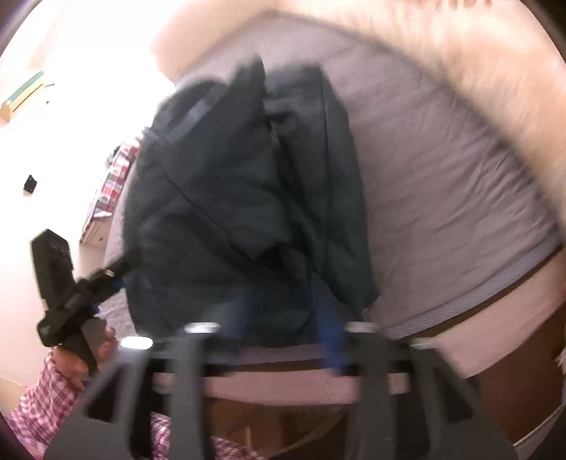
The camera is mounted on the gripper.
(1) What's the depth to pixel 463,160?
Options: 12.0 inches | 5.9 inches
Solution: 5.9 inches
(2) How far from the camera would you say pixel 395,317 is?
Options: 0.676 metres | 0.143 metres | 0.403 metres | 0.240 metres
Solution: 0.143 metres
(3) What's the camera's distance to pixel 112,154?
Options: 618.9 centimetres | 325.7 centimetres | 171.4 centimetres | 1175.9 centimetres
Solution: 171.4 centimetres
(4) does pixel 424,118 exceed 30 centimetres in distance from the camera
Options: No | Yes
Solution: No
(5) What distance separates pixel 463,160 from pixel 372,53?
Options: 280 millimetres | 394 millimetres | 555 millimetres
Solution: 280 millimetres
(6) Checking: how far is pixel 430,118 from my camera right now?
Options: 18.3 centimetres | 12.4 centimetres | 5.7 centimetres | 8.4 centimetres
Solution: 18.3 centimetres
